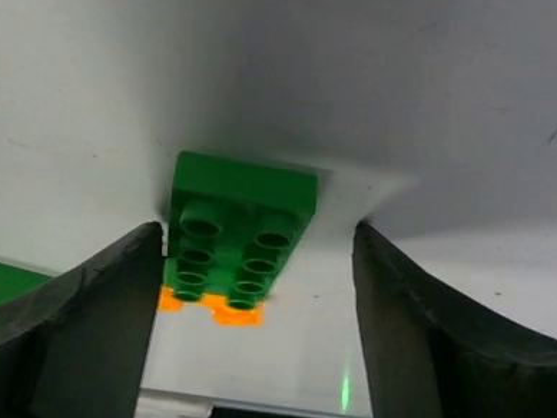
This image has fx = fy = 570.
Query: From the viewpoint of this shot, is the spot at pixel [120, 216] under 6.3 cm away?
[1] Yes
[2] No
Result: [2] No
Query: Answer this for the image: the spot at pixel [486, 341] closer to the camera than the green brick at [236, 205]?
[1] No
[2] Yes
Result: [2] Yes
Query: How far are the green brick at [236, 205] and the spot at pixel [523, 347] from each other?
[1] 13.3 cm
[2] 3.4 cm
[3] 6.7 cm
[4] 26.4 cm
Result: [3] 6.7 cm
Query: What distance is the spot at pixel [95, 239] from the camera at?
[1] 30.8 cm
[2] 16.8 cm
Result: [2] 16.8 cm
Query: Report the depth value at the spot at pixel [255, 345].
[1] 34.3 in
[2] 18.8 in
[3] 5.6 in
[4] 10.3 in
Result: [4] 10.3 in
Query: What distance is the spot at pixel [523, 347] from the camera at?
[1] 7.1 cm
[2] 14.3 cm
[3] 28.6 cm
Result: [1] 7.1 cm
